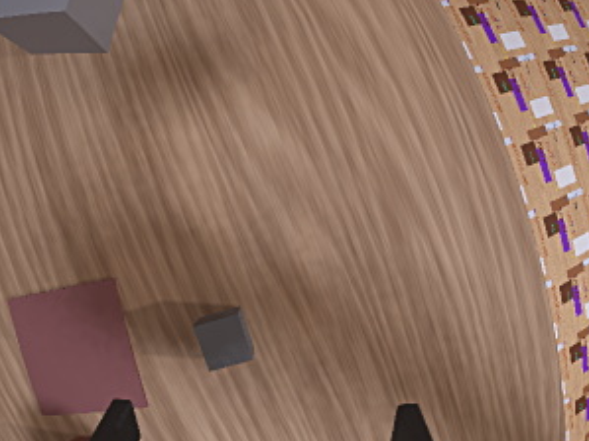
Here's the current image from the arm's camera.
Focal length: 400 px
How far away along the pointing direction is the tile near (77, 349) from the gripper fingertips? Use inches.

approximately 3.2 in

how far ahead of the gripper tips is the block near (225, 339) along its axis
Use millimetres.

approximately 71 mm

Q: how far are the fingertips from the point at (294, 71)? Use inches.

approximately 7.2 in

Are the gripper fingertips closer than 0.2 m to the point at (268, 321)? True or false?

true

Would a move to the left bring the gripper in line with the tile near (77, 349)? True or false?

true

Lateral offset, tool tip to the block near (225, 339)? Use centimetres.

left 2.4 cm

